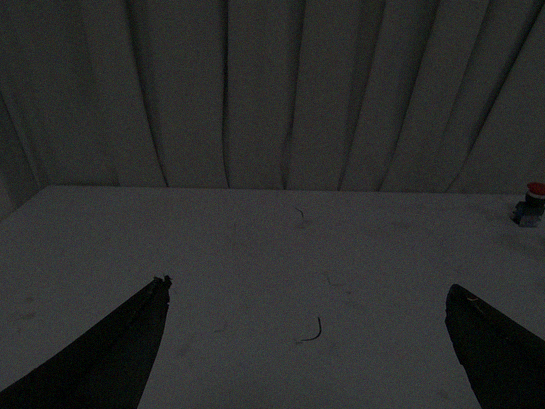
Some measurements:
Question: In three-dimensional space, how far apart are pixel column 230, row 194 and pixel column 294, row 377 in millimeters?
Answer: 403 millimeters

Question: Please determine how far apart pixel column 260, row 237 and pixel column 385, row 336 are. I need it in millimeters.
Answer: 246 millimeters

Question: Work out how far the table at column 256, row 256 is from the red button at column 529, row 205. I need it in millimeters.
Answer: 496 millimeters

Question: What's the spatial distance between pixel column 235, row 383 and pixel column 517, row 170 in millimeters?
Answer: 678 millimeters

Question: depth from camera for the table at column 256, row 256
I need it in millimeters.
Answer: 518 millimeters

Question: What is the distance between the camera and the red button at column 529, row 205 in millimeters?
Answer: 599 millimeters

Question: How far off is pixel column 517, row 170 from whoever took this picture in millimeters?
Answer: 678 millimeters

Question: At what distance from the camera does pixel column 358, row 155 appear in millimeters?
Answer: 651 millimeters

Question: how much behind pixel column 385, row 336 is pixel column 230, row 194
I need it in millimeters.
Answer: 280 millimeters

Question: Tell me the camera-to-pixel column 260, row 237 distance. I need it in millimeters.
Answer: 561 millimeters

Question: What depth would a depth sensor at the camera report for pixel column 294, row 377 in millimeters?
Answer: 350 millimeters

